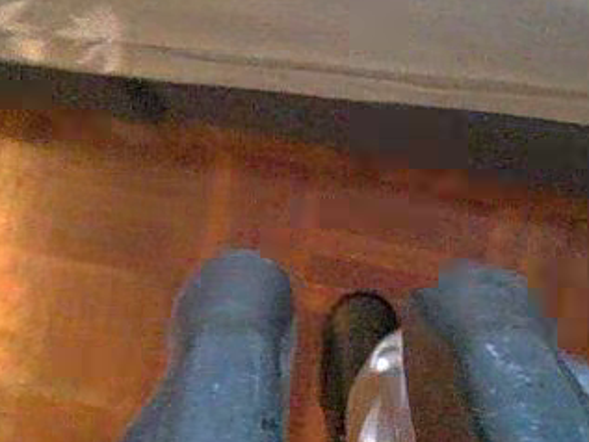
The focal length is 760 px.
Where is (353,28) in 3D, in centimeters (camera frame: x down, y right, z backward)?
(-8.8, 2.7, -34.9)

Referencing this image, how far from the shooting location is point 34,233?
712 mm

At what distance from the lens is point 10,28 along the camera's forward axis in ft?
1.40

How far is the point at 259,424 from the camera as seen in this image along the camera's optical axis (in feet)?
0.21

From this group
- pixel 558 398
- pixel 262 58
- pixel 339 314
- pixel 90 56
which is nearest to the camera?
pixel 558 398

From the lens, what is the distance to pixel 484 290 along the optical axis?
8.6 centimetres

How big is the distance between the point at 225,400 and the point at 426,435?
33 millimetres

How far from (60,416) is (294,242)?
10.94 inches

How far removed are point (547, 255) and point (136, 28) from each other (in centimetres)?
44.8

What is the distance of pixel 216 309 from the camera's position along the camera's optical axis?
83 mm

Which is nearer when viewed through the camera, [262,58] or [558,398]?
[558,398]

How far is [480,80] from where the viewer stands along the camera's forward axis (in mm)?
380

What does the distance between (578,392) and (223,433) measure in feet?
0.11

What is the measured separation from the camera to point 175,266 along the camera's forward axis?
70.2cm

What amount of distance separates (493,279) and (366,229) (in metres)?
0.60

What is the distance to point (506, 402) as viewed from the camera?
0.07 m

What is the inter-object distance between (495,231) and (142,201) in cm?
32.9

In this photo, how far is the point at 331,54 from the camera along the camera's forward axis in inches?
14.99

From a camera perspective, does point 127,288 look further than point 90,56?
Yes

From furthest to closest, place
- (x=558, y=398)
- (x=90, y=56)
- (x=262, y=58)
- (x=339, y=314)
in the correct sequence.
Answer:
(x=339, y=314) > (x=90, y=56) > (x=262, y=58) > (x=558, y=398)

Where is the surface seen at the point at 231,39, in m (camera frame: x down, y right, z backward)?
(-0.093, -0.033, -0.389)

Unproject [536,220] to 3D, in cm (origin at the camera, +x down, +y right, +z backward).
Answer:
(0.0, 22.1, -68.9)

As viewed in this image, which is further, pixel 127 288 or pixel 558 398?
pixel 127 288
